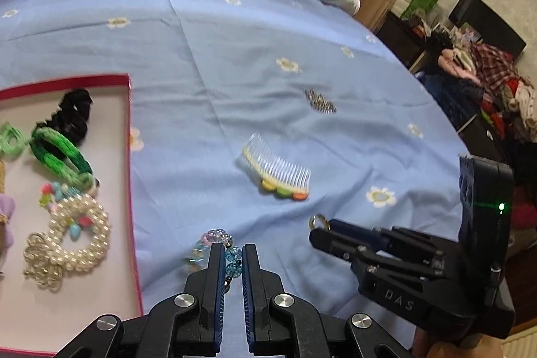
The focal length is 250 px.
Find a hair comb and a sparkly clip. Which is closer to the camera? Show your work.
Hair comb: at (278, 174), depth ~ 27.3 cm
Sparkly clip: at (320, 101), depth ~ 39.6 cm
Compare the depths: 27.3 < 39.6
Closer: hair comb
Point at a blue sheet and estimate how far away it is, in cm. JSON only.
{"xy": [243, 52], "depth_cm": 40.9}
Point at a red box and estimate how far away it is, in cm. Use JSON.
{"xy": [114, 286], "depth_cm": 16.8}
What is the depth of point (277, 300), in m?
0.076
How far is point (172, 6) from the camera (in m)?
0.448
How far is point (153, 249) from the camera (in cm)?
19.4
